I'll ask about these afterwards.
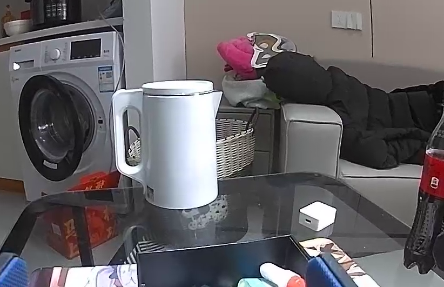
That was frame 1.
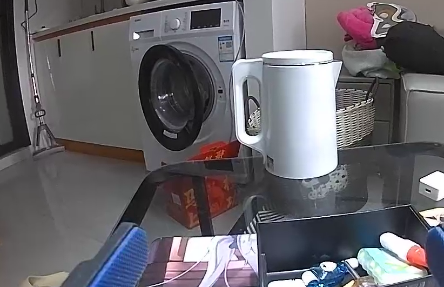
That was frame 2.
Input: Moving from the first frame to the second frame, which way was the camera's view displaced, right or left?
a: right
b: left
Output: b
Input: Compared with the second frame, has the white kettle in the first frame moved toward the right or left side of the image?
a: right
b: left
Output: b
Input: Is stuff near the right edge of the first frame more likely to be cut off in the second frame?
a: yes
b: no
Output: a
